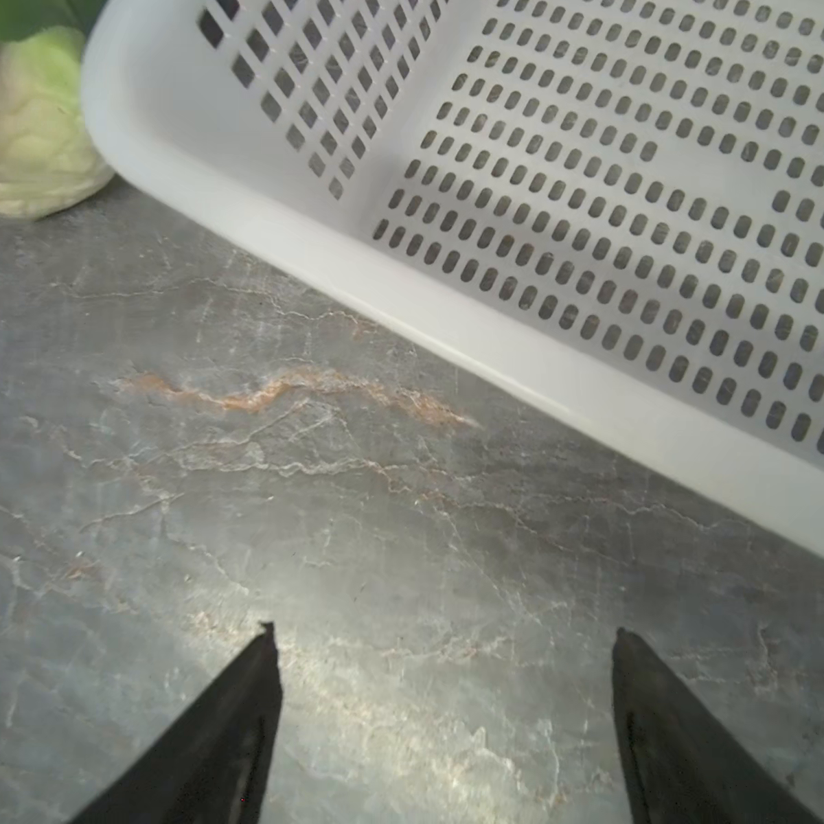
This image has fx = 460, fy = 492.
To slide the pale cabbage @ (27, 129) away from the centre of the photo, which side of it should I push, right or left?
right
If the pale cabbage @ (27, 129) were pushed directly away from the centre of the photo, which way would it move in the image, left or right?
left
